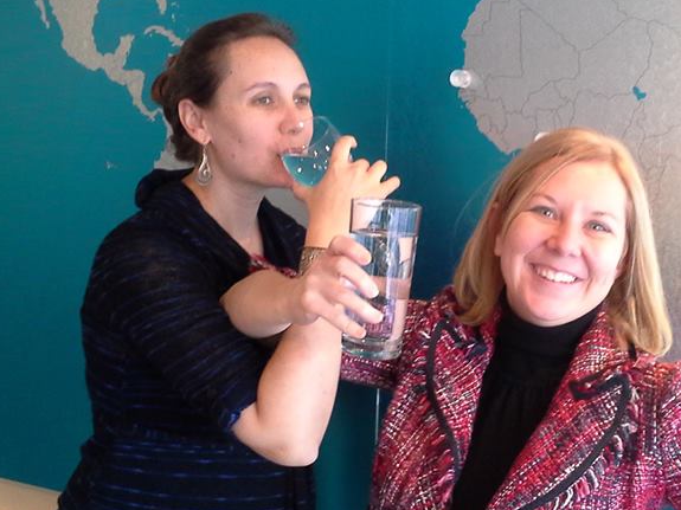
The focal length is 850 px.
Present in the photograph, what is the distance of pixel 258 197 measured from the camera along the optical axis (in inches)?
53.3

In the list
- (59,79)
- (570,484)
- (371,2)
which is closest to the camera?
(570,484)

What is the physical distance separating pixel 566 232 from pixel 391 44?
0.59 metres

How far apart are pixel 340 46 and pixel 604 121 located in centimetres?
51

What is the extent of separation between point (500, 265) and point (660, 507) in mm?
401

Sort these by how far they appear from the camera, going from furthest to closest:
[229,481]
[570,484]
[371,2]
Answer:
[371,2]
[229,481]
[570,484]

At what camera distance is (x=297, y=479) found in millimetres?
1349

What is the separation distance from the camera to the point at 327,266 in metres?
0.98

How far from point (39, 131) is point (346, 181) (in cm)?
105

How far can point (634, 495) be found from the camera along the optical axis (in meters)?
1.05

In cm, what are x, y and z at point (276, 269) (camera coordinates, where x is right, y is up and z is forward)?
(-10, -2, 136)

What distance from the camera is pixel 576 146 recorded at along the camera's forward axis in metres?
1.17

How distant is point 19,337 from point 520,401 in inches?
50.1

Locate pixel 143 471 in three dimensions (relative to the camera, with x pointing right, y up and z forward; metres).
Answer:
(-0.28, -0.31, 1.28)

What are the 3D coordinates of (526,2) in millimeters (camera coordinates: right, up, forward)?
(314, 427, 1397)

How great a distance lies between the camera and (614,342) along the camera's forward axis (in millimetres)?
1127

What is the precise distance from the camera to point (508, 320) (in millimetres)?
1215

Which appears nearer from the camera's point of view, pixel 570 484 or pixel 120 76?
pixel 570 484

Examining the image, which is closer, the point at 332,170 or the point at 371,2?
the point at 332,170

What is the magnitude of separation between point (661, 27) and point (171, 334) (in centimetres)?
88

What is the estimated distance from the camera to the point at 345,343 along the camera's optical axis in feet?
3.78

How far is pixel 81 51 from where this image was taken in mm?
1837

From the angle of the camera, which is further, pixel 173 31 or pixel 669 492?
pixel 173 31
